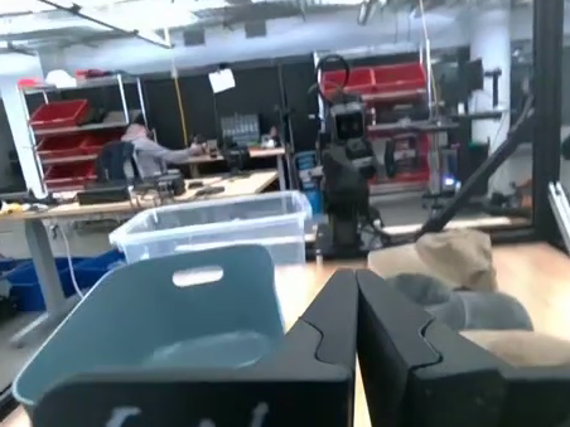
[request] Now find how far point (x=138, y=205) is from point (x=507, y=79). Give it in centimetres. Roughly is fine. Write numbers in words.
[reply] three hundred sixty-six centimetres
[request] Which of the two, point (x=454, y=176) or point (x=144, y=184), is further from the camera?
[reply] point (x=454, y=176)
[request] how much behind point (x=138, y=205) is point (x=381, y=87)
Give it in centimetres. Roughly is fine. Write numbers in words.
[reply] two hundred twenty centimetres
